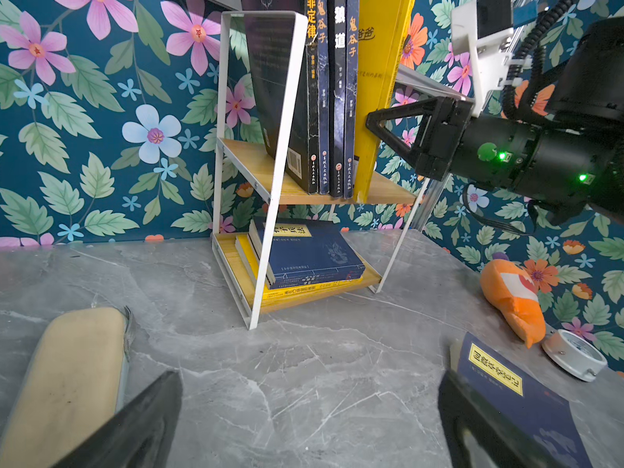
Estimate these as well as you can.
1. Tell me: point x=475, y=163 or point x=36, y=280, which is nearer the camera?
point x=475, y=163
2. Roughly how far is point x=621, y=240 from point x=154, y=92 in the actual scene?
39.3 in
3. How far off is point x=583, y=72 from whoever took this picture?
7.8 in
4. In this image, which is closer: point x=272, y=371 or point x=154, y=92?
point x=272, y=371
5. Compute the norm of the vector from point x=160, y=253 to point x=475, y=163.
19.5 in
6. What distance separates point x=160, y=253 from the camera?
18.7 in
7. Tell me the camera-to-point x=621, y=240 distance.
23.5 in
